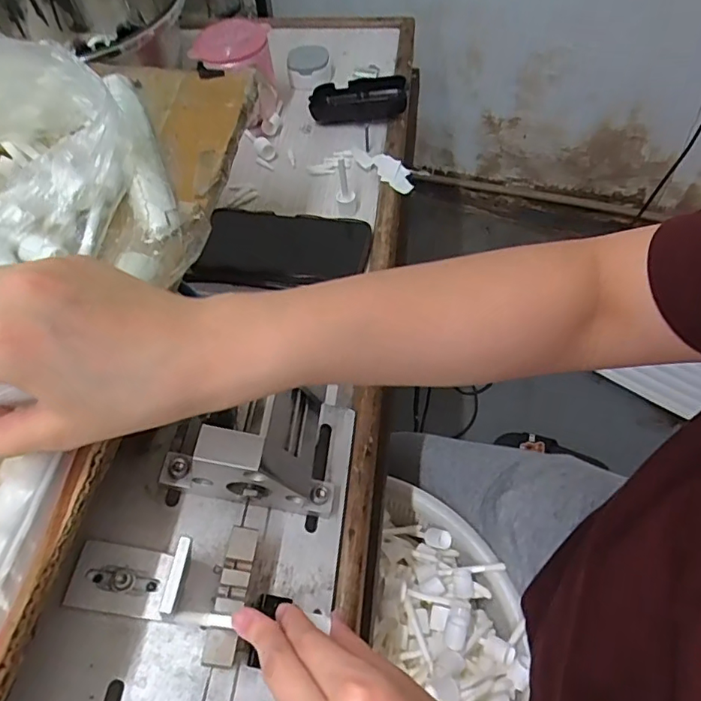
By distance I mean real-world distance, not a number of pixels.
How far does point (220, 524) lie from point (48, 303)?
0.193 metres

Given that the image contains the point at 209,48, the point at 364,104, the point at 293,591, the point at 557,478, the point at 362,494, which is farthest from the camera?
the point at 364,104

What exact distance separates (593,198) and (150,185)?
1.404 meters

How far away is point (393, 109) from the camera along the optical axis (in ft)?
2.074

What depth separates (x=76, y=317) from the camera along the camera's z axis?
19.9cm

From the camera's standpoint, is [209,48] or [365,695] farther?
[209,48]

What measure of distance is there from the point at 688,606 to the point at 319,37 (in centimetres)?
74.4

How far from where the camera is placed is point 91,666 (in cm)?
28.8

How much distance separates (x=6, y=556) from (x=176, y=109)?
322mm

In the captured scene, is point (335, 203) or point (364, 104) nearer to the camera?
point (335, 203)

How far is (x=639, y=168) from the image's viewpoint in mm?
1323

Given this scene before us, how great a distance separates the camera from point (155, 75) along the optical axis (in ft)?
1.391

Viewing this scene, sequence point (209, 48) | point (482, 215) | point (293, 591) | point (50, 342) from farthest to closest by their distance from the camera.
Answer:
point (482, 215)
point (209, 48)
point (293, 591)
point (50, 342)

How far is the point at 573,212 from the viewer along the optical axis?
1.524 metres

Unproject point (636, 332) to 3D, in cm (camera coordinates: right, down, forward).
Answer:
(14.1, -0.9, 26.6)

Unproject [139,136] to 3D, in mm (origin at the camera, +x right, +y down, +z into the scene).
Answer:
(-145, -147, 369)

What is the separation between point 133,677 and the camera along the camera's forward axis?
0.289m

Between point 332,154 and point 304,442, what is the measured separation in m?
0.375

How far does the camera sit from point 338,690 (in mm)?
215

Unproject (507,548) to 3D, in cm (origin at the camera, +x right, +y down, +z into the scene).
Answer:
(14.5, 18.3, 49.8)

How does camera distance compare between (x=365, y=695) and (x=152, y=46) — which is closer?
(x=365, y=695)

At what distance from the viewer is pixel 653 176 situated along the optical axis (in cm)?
133.0

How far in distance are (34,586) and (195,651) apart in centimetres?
11.1
